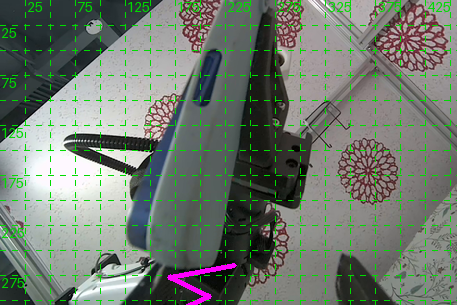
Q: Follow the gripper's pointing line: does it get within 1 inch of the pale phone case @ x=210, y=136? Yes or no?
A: no
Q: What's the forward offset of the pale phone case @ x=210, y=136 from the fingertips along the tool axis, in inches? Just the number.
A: 0.4
